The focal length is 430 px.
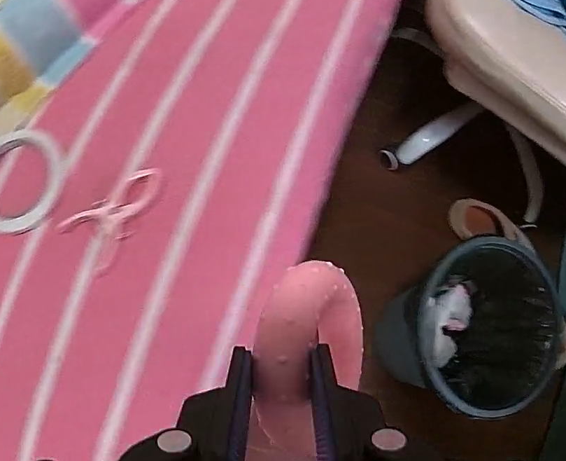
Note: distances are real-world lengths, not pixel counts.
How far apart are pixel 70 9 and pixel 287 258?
0.345m

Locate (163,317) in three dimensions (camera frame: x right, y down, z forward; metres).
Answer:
(-0.098, 0.071, 0.339)

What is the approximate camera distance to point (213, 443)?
0.260 ft

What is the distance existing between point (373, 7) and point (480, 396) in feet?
1.889

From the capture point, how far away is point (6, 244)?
33.7cm

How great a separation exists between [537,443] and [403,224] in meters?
0.637

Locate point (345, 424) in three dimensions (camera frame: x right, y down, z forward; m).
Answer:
(0.013, 0.040, 0.084)

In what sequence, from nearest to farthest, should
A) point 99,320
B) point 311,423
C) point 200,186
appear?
point 311,423, point 99,320, point 200,186

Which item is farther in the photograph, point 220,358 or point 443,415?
point 443,415

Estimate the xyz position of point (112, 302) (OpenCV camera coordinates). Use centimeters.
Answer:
(-14.1, 5.9, 33.5)

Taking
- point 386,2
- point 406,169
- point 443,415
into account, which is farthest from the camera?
point 406,169

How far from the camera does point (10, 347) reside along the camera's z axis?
1.023ft

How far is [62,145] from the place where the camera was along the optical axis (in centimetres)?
37.1

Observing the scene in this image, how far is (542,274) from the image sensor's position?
602mm

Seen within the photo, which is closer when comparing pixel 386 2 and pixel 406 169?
pixel 386 2

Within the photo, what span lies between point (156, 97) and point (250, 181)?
12.8cm

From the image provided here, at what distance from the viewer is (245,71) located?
410 mm

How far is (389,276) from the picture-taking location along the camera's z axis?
89.4cm

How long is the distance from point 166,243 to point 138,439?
0.549 feet

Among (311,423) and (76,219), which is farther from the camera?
(76,219)

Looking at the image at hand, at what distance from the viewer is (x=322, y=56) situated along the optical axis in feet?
1.407

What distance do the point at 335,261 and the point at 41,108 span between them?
64.7 cm

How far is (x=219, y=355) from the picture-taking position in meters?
0.347
